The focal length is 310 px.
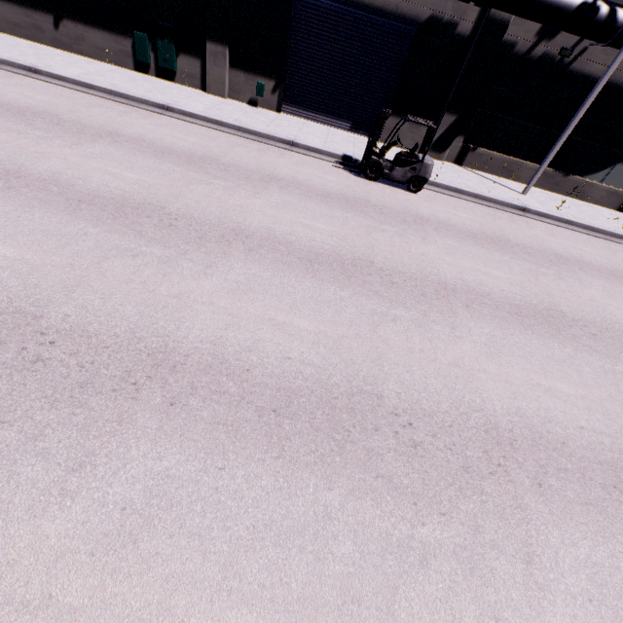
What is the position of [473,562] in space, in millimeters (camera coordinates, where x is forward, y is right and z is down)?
(3387, 1762, 2725)

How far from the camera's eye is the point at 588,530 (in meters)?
3.93

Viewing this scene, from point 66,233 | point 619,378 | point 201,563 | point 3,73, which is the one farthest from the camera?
point 3,73

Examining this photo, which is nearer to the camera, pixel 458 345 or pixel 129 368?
pixel 129 368

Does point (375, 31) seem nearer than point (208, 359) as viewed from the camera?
No

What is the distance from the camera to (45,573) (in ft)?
8.57

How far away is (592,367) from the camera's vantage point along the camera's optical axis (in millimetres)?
6430

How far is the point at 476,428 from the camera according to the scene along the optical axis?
466 centimetres

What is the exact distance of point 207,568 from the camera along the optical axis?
9.39 ft

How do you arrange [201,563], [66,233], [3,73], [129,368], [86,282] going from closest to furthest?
[201,563], [129,368], [86,282], [66,233], [3,73]

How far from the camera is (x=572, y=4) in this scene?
10805 mm

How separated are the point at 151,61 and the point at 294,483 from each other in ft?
61.7

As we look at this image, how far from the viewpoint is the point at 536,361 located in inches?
242

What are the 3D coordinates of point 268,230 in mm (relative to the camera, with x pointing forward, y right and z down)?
(7484, -1041, -1953)

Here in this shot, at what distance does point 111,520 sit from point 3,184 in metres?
7.27

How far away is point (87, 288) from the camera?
4.93 m

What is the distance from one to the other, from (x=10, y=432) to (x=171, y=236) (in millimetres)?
4254

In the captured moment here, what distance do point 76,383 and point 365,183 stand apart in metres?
10.7

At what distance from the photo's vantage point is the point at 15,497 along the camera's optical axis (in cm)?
292

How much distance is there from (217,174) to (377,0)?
408 inches

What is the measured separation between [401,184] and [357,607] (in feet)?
41.5

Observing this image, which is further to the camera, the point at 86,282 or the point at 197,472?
the point at 86,282

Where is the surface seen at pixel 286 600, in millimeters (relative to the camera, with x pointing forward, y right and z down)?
(2830, -226, 2622)
